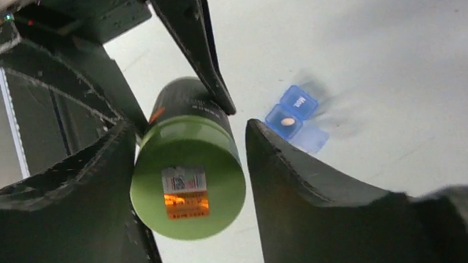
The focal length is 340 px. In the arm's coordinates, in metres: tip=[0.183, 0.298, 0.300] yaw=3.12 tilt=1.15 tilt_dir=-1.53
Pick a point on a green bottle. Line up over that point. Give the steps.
Green bottle: at (188, 181)
Going straight down, the gripper lands at: (191, 124)
Gap right in the picture ≈ -0.001 m
Gap up in the picture ≈ -0.023 m
Picture right, in the arm's axes = (cos(yaw), sin(yaw)) = (cos(3.12), sin(3.12)) = (-1.000, 0.022)
Picture up, in the arm's axes = (-sin(yaw), cos(yaw)) = (-0.022, -1.000)
Move = gap right * picture right + gap up * picture up = -0.001 * (-1.000, 0.022) + (-0.023) * (-0.022, -1.000) = (0.002, 0.023) m
Target = tip + move = (0.183, 0.298) + (0.002, 0.023) = (0.185, 0.321) m
Distance to move = sqrt(0.002^2 + 0.023^2) = 0.023 m
Lined up already (within 0.02 m)? 0.023 >= 0.02, so no
